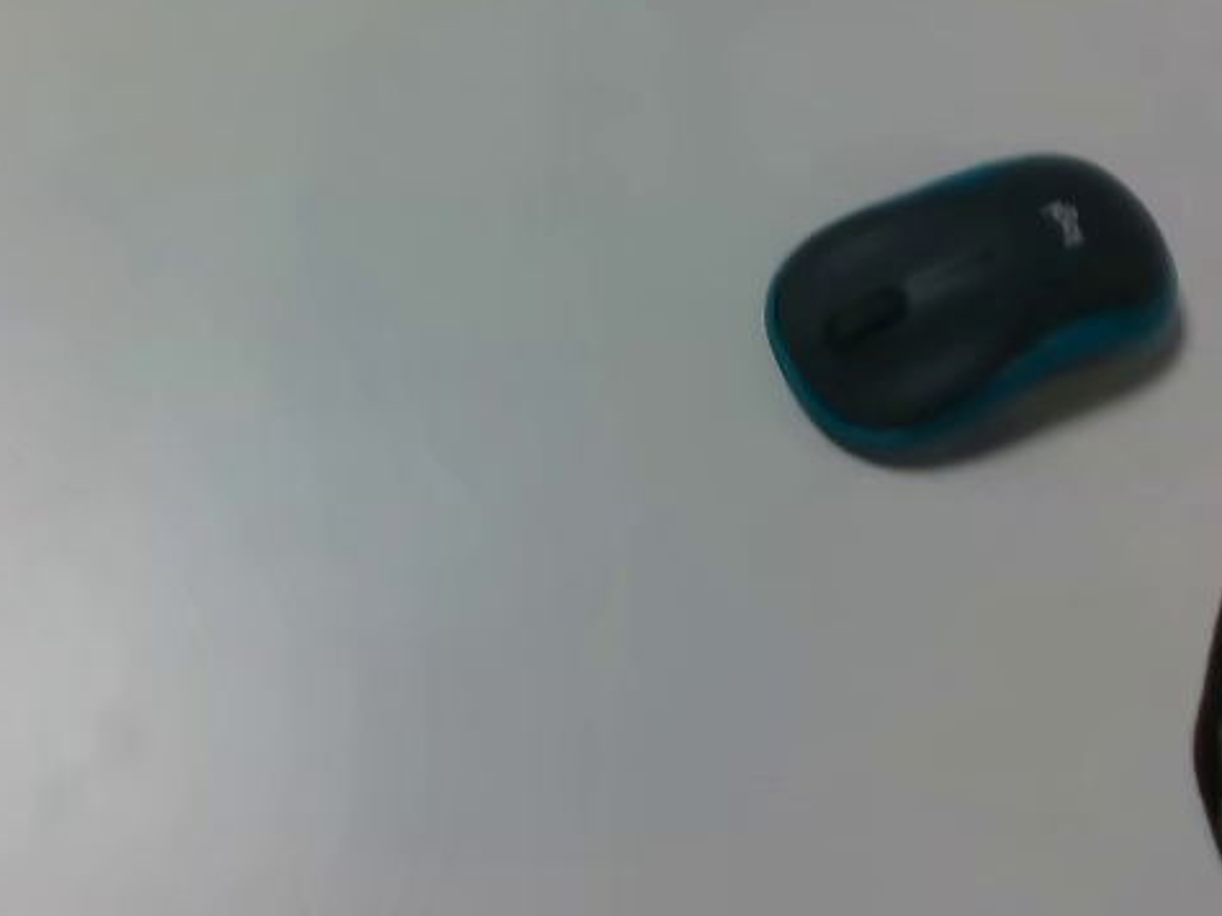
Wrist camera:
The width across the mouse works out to 55 millimeters.
